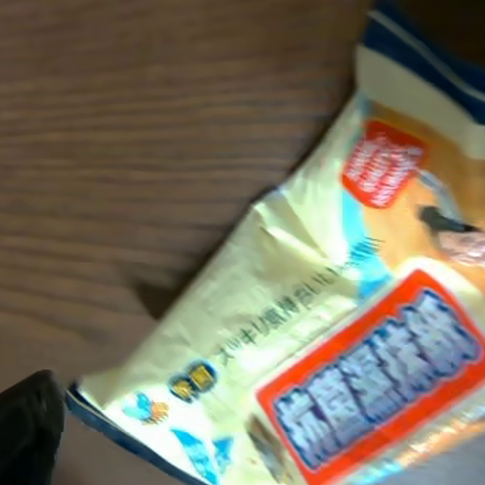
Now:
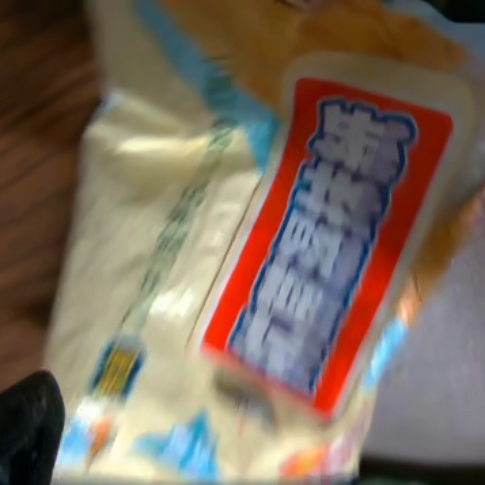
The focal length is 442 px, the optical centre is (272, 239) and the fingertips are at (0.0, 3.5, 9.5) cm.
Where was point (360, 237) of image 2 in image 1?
[403, 395]
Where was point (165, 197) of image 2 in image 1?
[284, 284]
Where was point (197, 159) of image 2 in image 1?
[318, 268]
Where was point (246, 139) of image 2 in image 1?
[359, 275]
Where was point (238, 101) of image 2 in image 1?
[370, 260]
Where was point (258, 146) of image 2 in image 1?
[365, 284]
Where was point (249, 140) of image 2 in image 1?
[361, 277]
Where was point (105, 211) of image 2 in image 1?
[240, 271]
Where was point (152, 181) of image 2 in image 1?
[281, 267]
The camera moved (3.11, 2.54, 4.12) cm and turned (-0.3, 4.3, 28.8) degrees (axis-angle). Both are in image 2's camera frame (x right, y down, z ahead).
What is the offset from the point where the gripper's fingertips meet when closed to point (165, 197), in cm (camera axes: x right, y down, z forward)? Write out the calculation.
In image 1: (284, 284)
Lens distortion: small
With the camera's turn undone = (284, 284) rotated by (0.3, -4.3, -28.8) degrees = (272, 279)
Parallax in x = 272 − 165 = 107 px
Pixels from centre = 272 − 272 = 0 px
Depth = (focal length × move right − pixels from centre × move ahead) ÷ parallax = (442 × 3.11 − 0 × 4.12) ÷ 107 = (1374.62 − 0) ÷ 107 = 1374.62 ÷ 107 = 12.8 cm
Right of the camera = (x − centre x) × depth ÷ focal length = (165 − 272) × 12.8 ÷ 442 = -3.1 cm
Down from the camera = (y − centre y) × depth ÷ focal length = (197 − 239) × 12.8 ÷ 442 = -1.2 cm
Offset = (right, down, depth) − fingertips = (-3.1, -1.2, 12.8) − (0.0, 3.5, 9.5) = (-3.1, -4.7, 3.3) cm
If I closed now, would that point be between the fingertips? no
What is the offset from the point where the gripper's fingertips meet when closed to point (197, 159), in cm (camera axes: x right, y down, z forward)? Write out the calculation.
In image 1: (318, 268)
Lens distortion: small
With the camera's turn undone = (318, 268) rotated by (0.3, -4.3, -28.8) degrees = (294, 248)
Parallax in x = 294 − 197 = 97 px
Pixels from centre = 294 − 272 = 22 px
Depth = (focal length × move right − pixels from centre × move ahead) ÷ parallax = (442 × 3.11 − 22 × 4.12) ÷ 97 = (1374.62 − 90.64) ÷ 97 = 1283.98 ÷ 97 = 13.2 cm
Right of the camera = (x − centre x) × depth ÷ focal length = (197 − 272) × 13.2 ÷ 442 = -2.2 cm
Down from the camera = (y − centre y) × depth ÷ focal length = (159 − 239) × 13.2 ÷ 442 = -2.4 cm
Offset = (right, down, depth) − fingertips = (-2.2, -2.4, 13.2) − (0.0, 3.5, 9.5) = (-2.2, -5.9, 3.7) cm
If I closed now, would that point be between the fingertips? no
